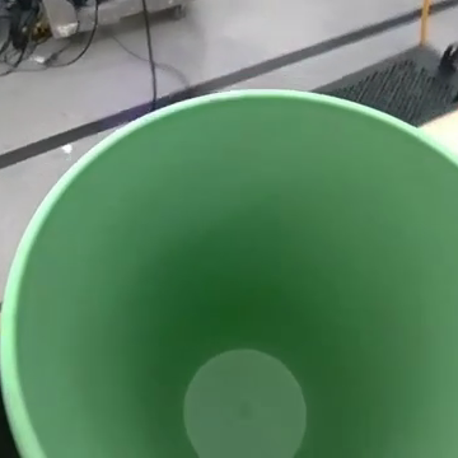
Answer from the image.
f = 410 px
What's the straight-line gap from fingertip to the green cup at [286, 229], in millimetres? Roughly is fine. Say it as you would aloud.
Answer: Twenty-one millimetres.
